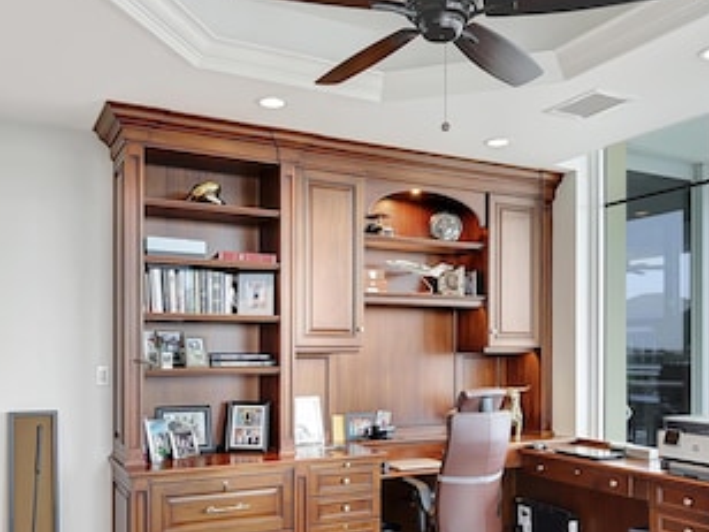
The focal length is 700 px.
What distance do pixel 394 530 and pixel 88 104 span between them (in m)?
3.02

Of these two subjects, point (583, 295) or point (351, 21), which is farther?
point (583, 295)

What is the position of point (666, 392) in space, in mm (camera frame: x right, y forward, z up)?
(1976, 4426, -817)

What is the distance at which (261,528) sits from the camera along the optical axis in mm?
3531

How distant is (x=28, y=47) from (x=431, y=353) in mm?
3083

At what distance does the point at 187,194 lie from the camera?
13.2ft

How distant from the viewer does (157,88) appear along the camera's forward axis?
332cm

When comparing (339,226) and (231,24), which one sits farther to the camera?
(339,226)

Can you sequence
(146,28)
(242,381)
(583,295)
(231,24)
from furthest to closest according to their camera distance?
(583,295) > (242,381) > (231,24) > (146,28)

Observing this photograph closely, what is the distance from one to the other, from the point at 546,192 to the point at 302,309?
83.8 inches

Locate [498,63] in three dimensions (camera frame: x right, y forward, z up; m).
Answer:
(0.48, 2.46, 0.67)

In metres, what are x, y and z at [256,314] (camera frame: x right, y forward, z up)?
(-0.56, 3.94, -0.29)

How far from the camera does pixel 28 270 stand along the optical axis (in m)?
3.68

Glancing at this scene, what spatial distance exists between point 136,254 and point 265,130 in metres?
0.99

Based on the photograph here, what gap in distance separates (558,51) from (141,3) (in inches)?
70.4

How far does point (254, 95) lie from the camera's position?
3.43 metres

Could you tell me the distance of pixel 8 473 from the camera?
3.50 meters

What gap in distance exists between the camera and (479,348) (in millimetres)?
4844

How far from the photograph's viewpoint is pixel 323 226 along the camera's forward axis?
417 cm

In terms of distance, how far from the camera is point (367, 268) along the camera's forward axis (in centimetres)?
468

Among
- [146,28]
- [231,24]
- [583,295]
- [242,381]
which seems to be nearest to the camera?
[146,28]

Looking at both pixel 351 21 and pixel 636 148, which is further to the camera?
pixel 636 148

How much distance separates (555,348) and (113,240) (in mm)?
3074
